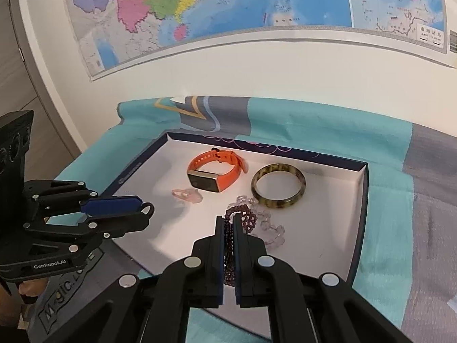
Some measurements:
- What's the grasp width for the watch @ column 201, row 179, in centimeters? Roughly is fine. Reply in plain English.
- In reality, the watch @ column 201, row 179 is 7 centimeters wide.
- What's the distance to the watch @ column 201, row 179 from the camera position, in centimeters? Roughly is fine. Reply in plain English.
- Relative to the camera, the watch @ column 201, row 179 sits at a depth of 24 centimeters.
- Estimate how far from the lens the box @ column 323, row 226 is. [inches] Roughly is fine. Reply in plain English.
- The box @ column 323, row 226 appears at a camera distance of 7 inches.
